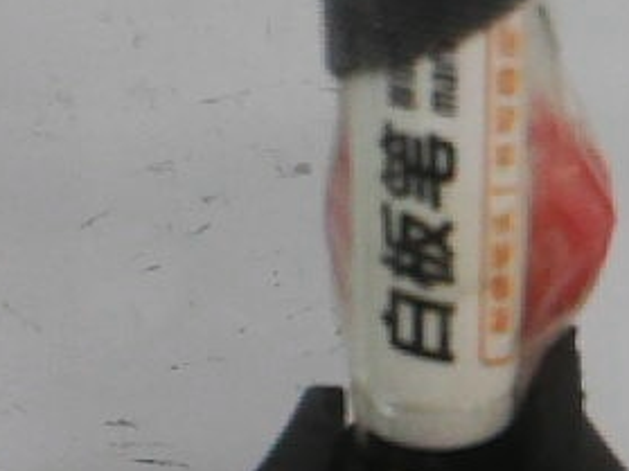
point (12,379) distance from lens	27 cm
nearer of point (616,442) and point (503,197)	Point (503,197)
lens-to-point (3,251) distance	26 cm
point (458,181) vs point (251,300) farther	Point (251,300)
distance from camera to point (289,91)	23 cm
